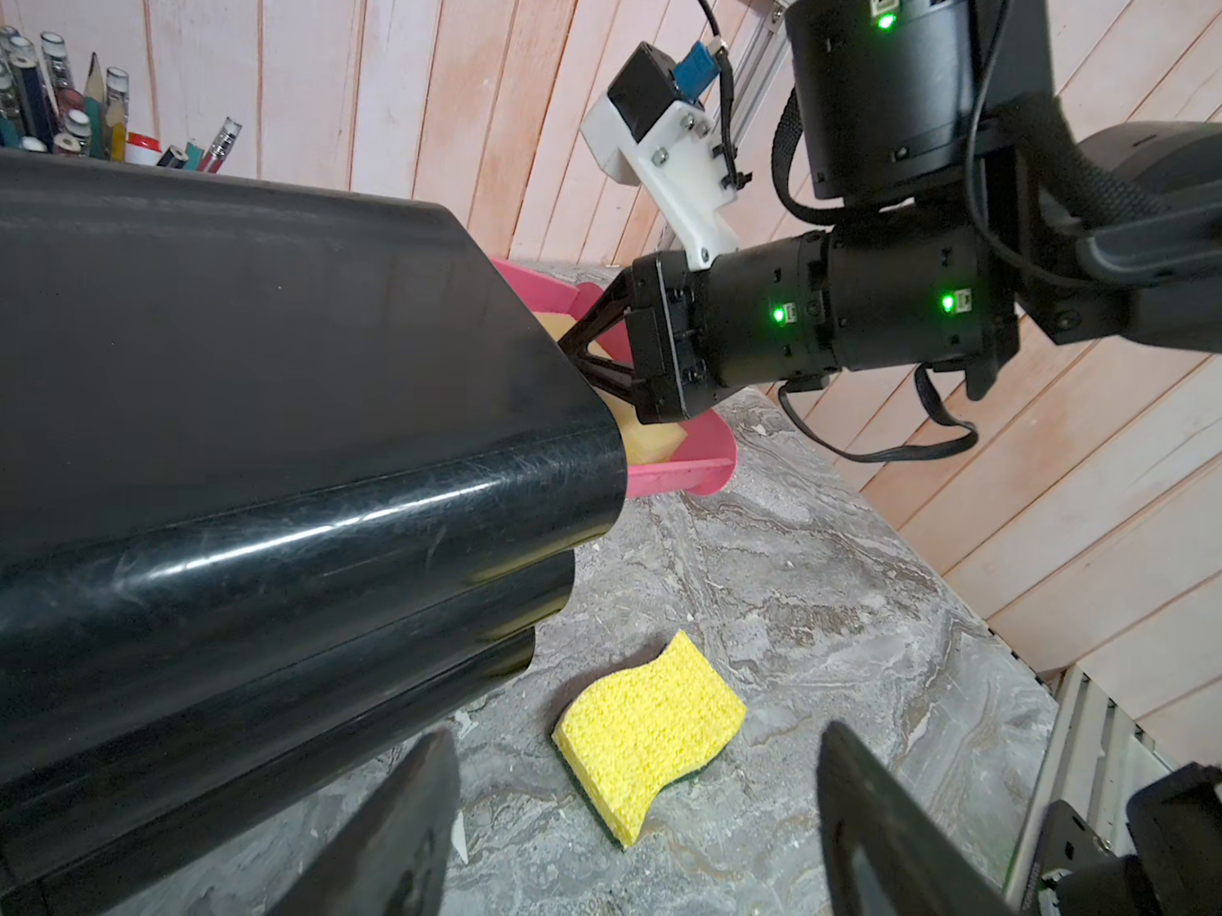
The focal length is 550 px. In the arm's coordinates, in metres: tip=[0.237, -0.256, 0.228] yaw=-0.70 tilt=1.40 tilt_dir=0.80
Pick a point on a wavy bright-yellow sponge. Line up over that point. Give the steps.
Wavy bright-yellow sponge: pixel (651, 734)
Going straight down, the gripper lands at: (564, 829)
Error right in the picture ≈ 0.094 m
Error up in the picture ≈ 0.105 m
Picture right, in the arm's axes = (cos(yaw), sin(yaw)) = (cos(-0.70), sin(-0.70)) = (0.765, -0.644)
Picture up, in the arm's axes = (-sin(yaw), cos(yaw)) = (0.644, 0.765)
Move = error right × picture right + error up × picture up = 0.094 × (0.765, -0.644) + 0.105 × (0.644, 0.765) = (0.140, 0.020) m
Goal = tip + move = (0.237, -0.256) + (0.140, 0.020) = (0.377, -0.236) m
Distance to move = √(0.140² + 0.020²) = 0.141 m
Already lined up (within 0.02 m)? 0.141 ≥ 0.02, so no
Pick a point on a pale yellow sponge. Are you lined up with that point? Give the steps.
Pale yellow sponge: pixel (651, 440)
Going straight down, the gripper lands at: (564, 829)
Error right in the picture ≈ 0.042 m
Error up in the picture ≈ 0.189 m
Picture right, in the arm's axes = (cos(yaw), sin(yaw)) = (cos(-0.70), sin(-0.70)) = (0.765, -0.644)
Picture up, in the arm's axes = (-sin(yaw), cos(yaw)) = (0.644, 0.765)
Move = error right × picture right + error up × picture up = 0.042 × (0.765, -0.644) + 0.189 × (0.644, 0.765) = (0.154, 0.118) m
Goal = tip + move = (0.237, -0.256) + (0.154, 0.118) = (0.391, -0.138) m
Distance to move = √(0.154² + 0.118²) = 0.194 m
Lined up (within 0.02 m)? 0.194 ≥ 0.02, so no
